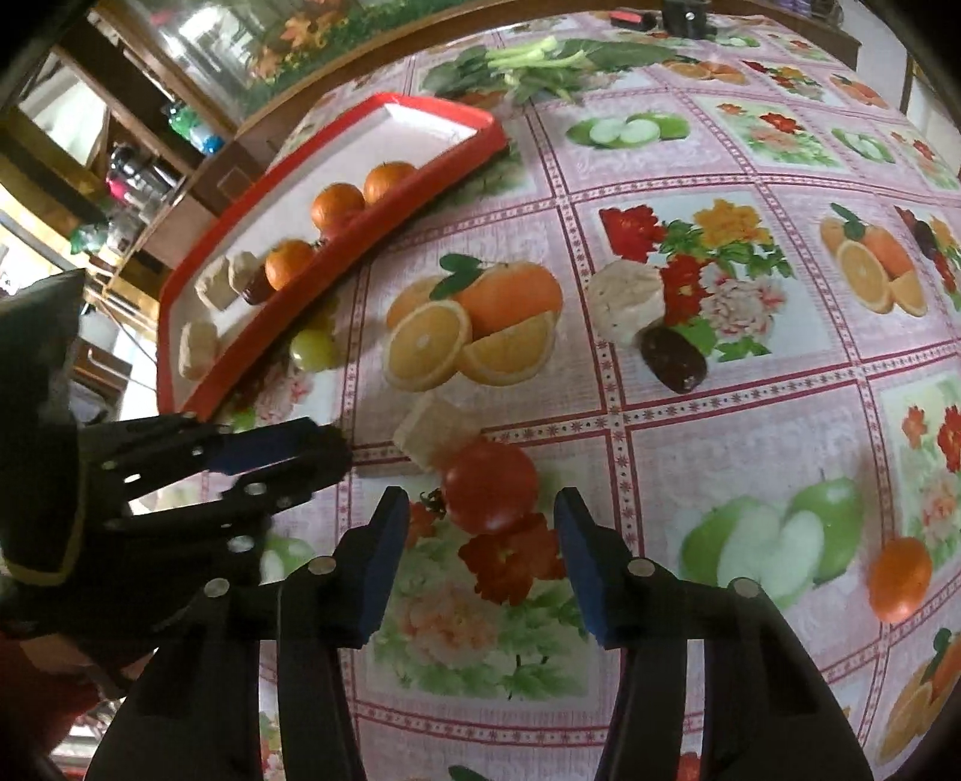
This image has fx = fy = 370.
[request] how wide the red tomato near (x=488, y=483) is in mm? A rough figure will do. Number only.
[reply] 33
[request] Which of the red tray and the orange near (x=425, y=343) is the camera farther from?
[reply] red tray
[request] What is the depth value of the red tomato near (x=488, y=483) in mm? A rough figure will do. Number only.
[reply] 113
